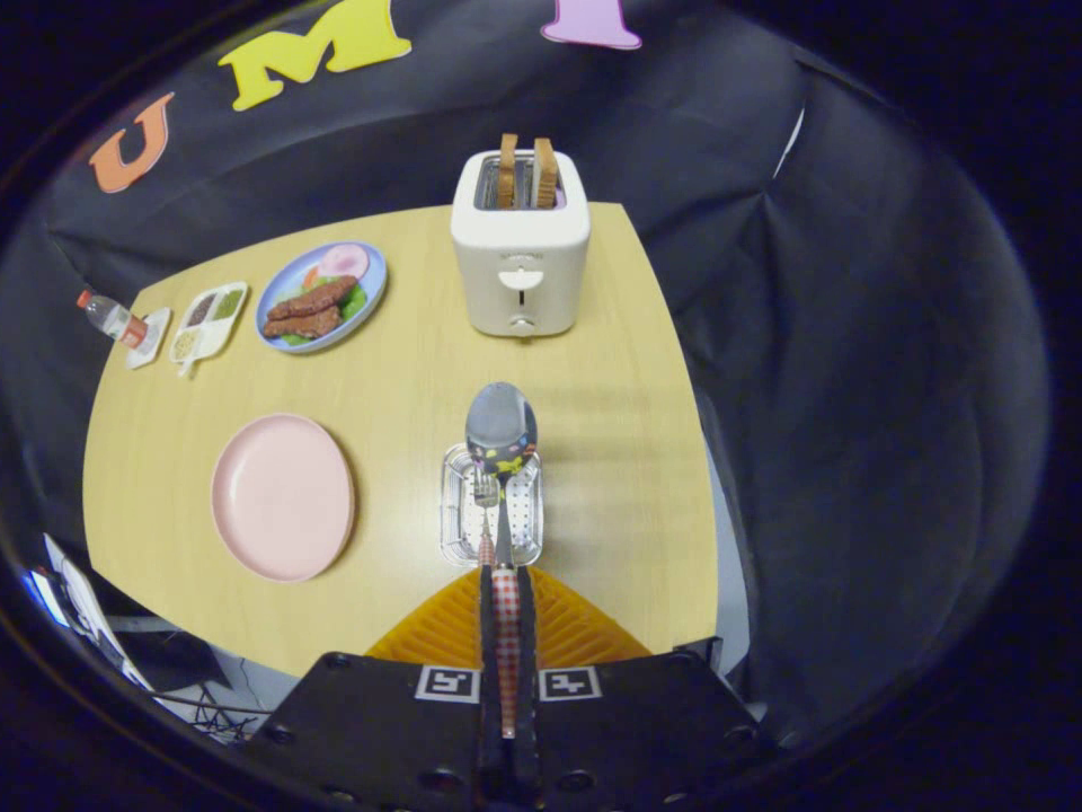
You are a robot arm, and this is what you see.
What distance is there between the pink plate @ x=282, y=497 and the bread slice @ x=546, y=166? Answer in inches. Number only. 19.0
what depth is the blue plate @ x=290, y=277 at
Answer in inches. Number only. 17.4
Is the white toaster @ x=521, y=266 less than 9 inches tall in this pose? Yep
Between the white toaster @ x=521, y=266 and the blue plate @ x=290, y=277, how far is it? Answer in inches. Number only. 15.5
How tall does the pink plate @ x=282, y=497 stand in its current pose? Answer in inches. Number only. 0.7
